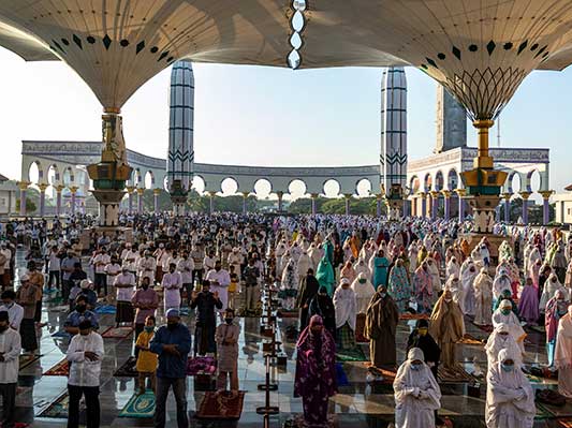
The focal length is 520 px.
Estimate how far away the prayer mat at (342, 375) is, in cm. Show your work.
Edges: (340, 362), (342, 386)
Physical size ≈ 29.2 cm
Apparent size = √((342 - 340)² + (386 - 362)²) = 24 px
Distance = focal length × physical size / apparent size = 520 × 29.2 / 24 = 632.7 cm
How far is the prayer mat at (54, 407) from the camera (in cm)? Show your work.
Edges: (39, 417), (67, 392)
Physical size ≈ 38.4 cm
Apparent size = √((67 - 39)² + (417 - 392)²) = 38 px
Distance = focal length × physical size / apparent size = 520 × 38.4 / 38 = 525.5 cm
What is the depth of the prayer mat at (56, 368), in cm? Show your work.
Edges: (43, 375), (66, 359)
Physical size ≈ 35.9 cm
Apparent size = √((66 - 43)² + (375 - 359)²) = 28 px
Distance = focal length × physical size / apparent size = 520 × 35.9 / 28 = 666.7 cm
